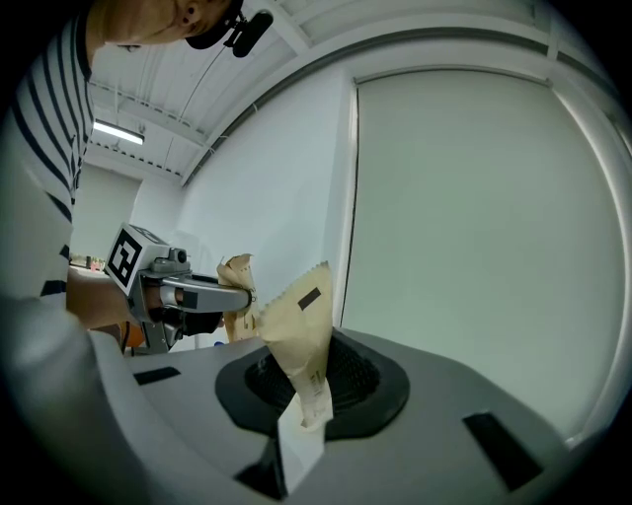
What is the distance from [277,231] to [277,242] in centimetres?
4.2

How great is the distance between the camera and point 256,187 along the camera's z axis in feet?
2.27

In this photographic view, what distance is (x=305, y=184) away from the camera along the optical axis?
0.50m

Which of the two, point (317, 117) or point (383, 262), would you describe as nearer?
point (383, 262)

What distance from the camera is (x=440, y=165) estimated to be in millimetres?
404

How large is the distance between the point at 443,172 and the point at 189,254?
1439 millimetres

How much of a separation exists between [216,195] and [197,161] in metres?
1.73

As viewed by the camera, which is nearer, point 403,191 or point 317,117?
point 403,191

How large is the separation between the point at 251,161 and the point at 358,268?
0.90 metres

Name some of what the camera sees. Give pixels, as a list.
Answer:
- tan packet (299, 321)

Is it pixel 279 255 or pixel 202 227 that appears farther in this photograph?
pixel 202 227

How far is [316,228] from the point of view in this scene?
0.44 metres

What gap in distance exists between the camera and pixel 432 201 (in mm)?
413

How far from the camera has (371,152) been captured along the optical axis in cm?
56.4

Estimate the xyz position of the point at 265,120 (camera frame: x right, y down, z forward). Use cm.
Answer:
(-40.0, -102.2, 89.9)

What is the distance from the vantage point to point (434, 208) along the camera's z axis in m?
0.41

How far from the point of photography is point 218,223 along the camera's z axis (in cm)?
88.8

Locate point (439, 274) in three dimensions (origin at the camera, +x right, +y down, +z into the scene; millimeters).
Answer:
(369, 67, 371)
